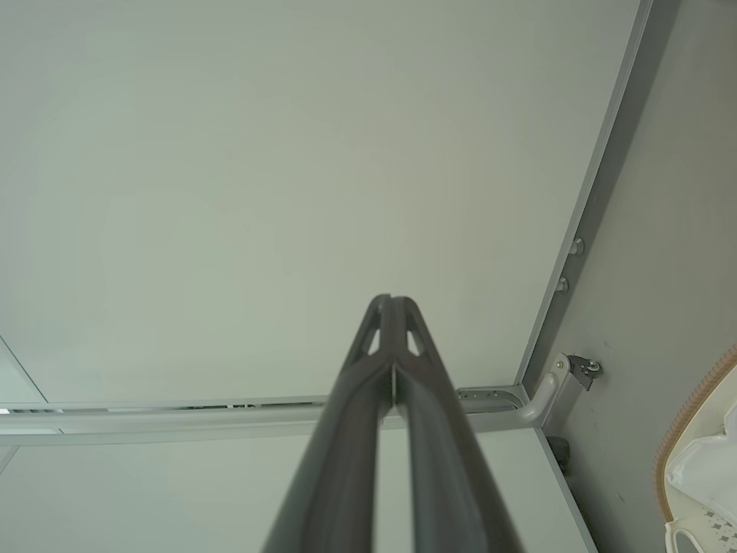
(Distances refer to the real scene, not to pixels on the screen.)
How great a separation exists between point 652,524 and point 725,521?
26.9cm

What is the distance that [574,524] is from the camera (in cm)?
65.8

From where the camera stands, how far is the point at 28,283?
68.7 centimetres

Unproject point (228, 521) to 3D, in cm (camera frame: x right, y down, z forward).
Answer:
(-24.4, 42.7, 65.1)

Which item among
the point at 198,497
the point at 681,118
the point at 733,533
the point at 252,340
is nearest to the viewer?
the point at 733,533

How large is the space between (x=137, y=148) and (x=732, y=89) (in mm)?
840

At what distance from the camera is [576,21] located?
507 mm

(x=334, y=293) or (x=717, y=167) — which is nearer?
(x=717, y=167)

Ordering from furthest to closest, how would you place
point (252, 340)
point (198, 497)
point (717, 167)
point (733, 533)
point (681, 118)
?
point (252, 340)
point (198, 497)
point (681, 118)
point (717, 167)
point (733, 533)

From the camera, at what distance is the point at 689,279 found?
516mm

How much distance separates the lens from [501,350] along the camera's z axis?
877 millimetres

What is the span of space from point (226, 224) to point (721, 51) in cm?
77.4

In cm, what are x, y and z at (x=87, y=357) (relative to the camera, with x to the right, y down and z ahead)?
(-59.6, 17.2, 79.8)

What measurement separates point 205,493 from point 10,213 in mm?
589

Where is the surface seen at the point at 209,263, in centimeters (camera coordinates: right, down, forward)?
(-29.5, -2.3, 70.9)

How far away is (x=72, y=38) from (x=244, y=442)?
741 mm

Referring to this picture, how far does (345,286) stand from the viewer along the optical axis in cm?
75.8

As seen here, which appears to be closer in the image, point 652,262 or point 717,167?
point 717,167

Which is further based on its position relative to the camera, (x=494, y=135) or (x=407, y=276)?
(x=407, y=276)

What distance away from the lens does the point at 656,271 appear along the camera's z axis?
0.58 m

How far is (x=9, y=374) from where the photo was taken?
759 millimetres

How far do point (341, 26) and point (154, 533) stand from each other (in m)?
0.85

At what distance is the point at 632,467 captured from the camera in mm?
631
